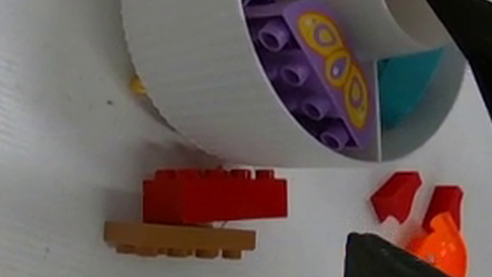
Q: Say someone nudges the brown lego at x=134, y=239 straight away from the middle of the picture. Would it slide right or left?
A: Left.
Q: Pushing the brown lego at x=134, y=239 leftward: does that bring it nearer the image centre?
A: No.
